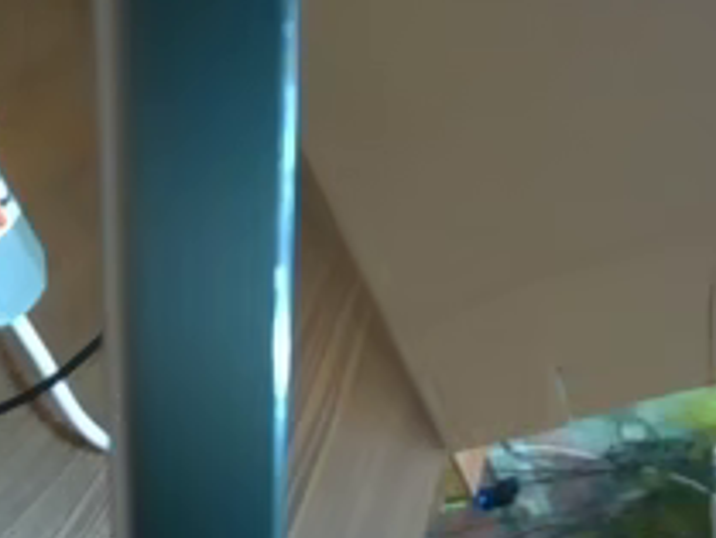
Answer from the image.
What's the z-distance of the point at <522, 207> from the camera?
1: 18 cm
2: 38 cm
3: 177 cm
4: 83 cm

4: 83 cm

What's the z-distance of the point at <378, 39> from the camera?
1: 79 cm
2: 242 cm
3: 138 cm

1: 79 cm

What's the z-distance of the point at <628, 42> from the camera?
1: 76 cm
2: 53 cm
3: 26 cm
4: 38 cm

1: 76 cm

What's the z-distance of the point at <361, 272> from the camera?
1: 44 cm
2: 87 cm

2: 87 cm

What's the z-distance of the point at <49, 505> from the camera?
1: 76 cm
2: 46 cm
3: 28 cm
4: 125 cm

2: 46 cm

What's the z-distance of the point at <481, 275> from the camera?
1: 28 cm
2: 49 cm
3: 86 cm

3: 86 cm

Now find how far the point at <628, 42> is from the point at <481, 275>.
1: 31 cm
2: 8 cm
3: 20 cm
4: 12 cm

3: 20 cm

